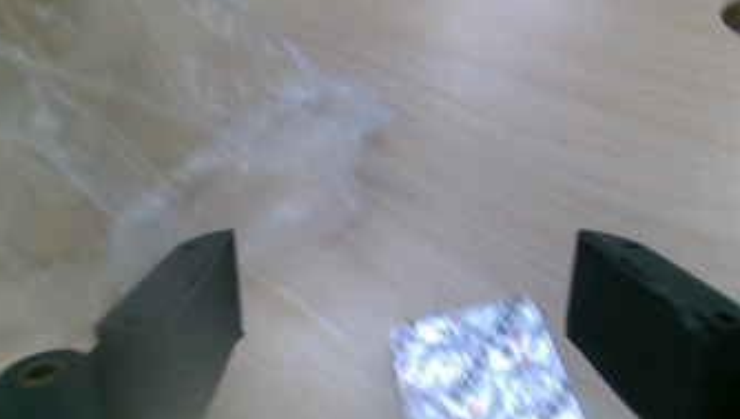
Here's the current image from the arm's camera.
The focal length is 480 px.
### Between the silver foil packet at x=497, y=400 and the spot at x=171, y=302, which is nearer the lens?
spot at x=171, y=302

### Between the spot at x=699, y=198 and the spot at x=701, y=25, which is nearer the lens?
spot at x=699, y=198

### Between the spot at x=490, y=127 and the spot at x=131, y=377, which is nearer the lens?
spot at x=131, y=377

### Give the depth of the spot at x=650, y=151 relative to the camera. Measure in mm.
233

### How far off is the spot at x=699, y=198 from the silver foil packet at x=497, y=400 in mm?
133

### What's the length of the vector from the spot at x=171, y=302 to the spot at x=131, y=377 in mm?
11

### How far off is the spot at x=171, y=23 from whoever took this picture in mm?
230

